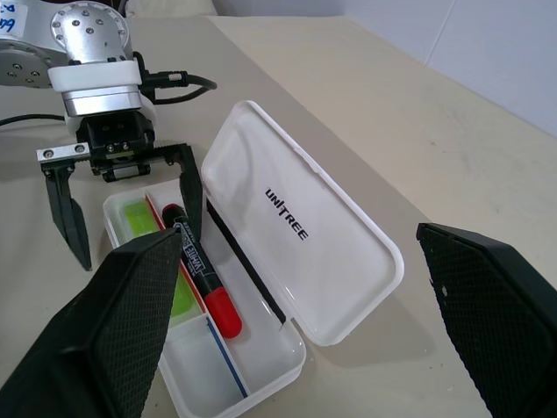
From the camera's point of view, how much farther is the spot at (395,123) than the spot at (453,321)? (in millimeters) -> Depth difference is 431mm.
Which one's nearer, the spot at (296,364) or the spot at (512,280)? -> The spot at (512,280).
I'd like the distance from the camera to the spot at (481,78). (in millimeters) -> The spot at (481,78) sits about 620mm away.
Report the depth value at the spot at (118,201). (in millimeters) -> Approximately 297mm.
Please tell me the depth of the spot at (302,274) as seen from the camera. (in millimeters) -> Looks like 246mm.
